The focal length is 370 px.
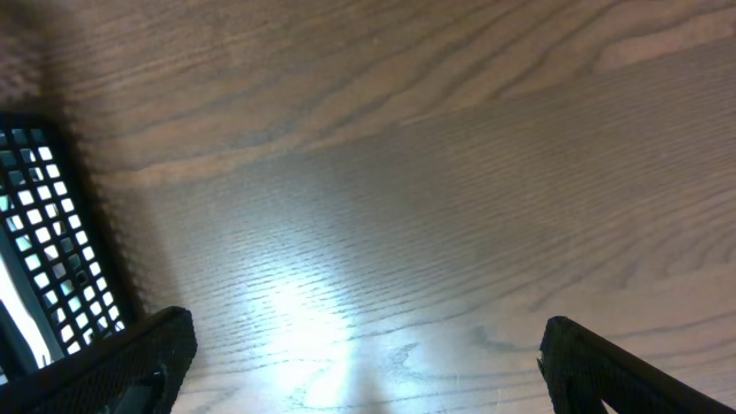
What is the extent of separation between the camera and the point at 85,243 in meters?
0.264

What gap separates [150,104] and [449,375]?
1.065ft

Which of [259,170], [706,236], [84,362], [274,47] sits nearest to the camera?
[84,362]

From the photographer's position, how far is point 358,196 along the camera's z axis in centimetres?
28.6

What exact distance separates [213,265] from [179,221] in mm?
43

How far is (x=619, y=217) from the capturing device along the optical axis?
0.971ft

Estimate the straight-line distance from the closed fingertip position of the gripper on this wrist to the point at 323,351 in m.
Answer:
0.244

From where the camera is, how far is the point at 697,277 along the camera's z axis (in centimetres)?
31.1

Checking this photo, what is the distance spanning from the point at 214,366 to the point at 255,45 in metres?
0.263

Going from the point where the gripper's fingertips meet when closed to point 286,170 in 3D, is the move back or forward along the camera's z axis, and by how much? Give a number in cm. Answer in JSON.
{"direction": "forward", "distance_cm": 18.5}

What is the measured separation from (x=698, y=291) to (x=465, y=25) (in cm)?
29.7

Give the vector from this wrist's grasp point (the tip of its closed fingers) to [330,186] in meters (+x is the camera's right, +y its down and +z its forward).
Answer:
(-0.026, -0.049, 0.189)

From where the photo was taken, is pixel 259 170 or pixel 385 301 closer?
pixel 259 170

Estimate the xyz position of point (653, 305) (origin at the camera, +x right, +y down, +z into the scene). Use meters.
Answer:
(0.247, 0.086, 0.316)

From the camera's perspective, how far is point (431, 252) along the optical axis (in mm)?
299

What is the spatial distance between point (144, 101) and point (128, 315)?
16.6 centimetres

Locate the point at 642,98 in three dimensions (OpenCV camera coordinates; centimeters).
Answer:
(20.6, -7.9, 27.4)

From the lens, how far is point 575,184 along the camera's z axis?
289 mm

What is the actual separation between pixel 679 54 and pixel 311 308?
1.103 ft

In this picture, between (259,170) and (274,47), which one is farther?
(259,170)

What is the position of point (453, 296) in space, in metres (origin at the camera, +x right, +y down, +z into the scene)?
(0.074, 0.075, 0.309)

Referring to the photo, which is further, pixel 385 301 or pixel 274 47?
pixel 385 301

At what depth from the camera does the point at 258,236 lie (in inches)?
11.50

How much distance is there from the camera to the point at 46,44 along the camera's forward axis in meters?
0.254

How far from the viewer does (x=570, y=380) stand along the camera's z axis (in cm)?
8.3

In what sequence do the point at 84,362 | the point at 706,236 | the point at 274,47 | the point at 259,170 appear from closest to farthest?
1. the point at 84,362
2. the point at 274,47
3. the point at 259,170
4. the point at 706,236

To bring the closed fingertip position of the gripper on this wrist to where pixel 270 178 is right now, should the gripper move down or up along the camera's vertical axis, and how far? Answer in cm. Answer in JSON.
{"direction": "up", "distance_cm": 5.5}
